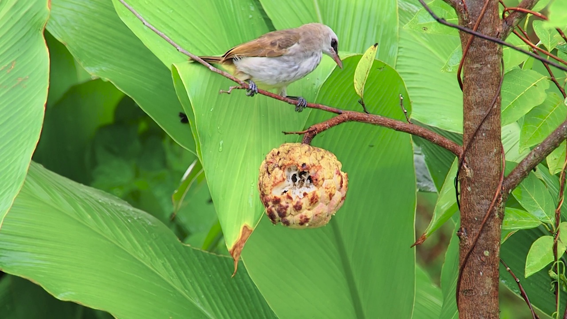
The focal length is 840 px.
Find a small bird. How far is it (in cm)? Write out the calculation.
Location: (281, 58)
Edge pixels: (201, 58), (337, 44)
Size in the image = sqrt((337 - 201)^2 + (58 - 44)^2) = 137 px
Real size: about 15.0 cm
Depth = focal length * real size / size in the image = 840 * 15.0 / 137 = 92.0 cm
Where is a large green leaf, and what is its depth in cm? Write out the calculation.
Location: (354, 223)
Edge pixels: (322, 316), (390, 68)
Size in the image = sqrt((390 - 322)^2 + (316 - 68)^2) = 257 px
Real size: about 26.3 cm
Depth = focal length * real size / size in the image = 840 * 26.3 / 257 = 86.0 cm
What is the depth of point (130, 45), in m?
0.985
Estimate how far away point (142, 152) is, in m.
1.163
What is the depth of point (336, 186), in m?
0.698
